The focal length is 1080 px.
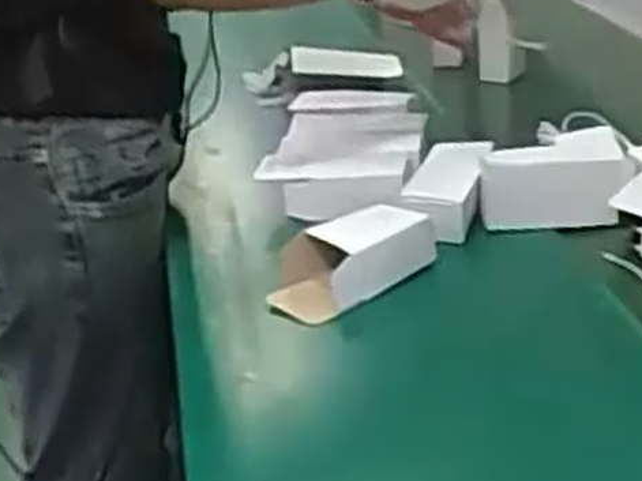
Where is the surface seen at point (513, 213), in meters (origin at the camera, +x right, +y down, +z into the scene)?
(0.188, -0.027, 1.045)

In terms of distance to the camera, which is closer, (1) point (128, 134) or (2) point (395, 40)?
(1) point (128, 134)

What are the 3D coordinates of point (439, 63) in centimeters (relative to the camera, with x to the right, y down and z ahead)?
(17.3, -25.8, 157.0)

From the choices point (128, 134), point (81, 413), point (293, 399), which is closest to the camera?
point (293, 399)

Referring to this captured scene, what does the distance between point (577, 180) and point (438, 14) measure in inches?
10.31

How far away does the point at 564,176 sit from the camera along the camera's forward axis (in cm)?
101.1

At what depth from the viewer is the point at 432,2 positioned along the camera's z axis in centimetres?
111.8

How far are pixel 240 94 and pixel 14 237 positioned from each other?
56.8cm

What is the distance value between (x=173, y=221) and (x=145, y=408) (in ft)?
0.582

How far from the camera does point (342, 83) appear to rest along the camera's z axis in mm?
1415

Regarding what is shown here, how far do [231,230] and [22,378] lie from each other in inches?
9.17

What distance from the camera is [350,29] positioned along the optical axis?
1677 mm

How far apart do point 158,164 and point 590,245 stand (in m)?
0.401

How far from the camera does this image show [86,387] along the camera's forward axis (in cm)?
106.3

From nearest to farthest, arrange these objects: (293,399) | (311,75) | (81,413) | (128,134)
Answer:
(293,399) → (128,134) → (81,413) → (311,75)

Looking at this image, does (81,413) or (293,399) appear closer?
(293,399)

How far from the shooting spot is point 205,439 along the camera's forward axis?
0.881 metres

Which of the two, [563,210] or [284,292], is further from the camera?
[563,210]

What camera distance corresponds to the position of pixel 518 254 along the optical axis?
1.023m

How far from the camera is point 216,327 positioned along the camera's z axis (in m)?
0.933

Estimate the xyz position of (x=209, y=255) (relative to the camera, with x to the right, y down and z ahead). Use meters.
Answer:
(-0.099, 0.014, 1.035)

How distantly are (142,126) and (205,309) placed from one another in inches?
7.06

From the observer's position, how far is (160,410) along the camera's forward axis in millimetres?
1050
